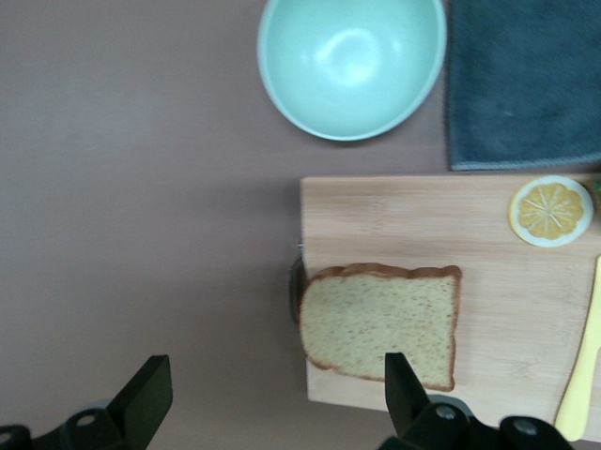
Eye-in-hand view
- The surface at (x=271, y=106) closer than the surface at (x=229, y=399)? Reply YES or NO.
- YES
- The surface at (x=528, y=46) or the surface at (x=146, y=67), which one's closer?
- the surface at (x=528, y=46)
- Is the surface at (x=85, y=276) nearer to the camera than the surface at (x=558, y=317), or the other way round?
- the surface at (x=558, y=317)
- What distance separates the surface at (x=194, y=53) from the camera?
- 344 mm
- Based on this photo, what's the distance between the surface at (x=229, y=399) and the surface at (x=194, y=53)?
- 378 mm
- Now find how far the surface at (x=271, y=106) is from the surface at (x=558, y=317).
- 312 mm
